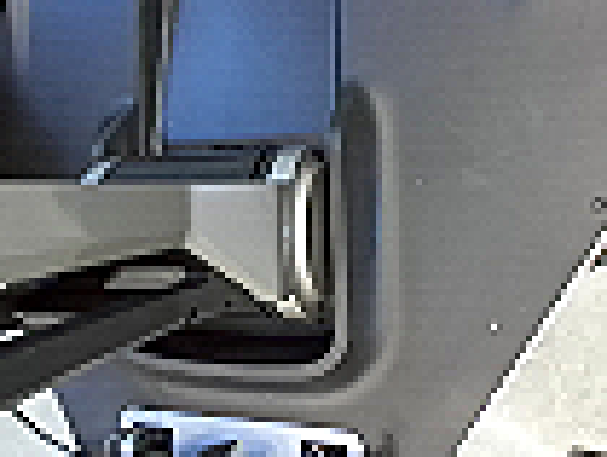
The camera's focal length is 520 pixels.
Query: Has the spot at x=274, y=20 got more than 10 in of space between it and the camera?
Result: Yes
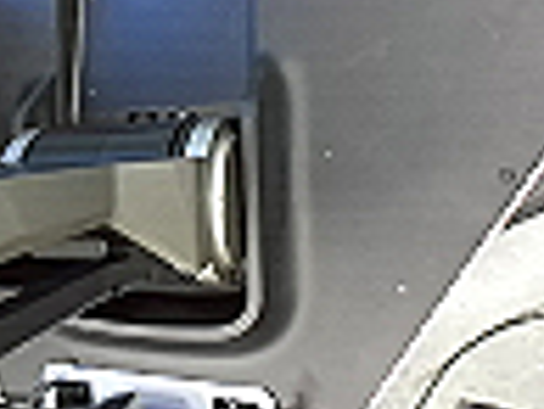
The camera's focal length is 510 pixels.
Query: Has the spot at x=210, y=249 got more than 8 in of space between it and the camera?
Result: Yes
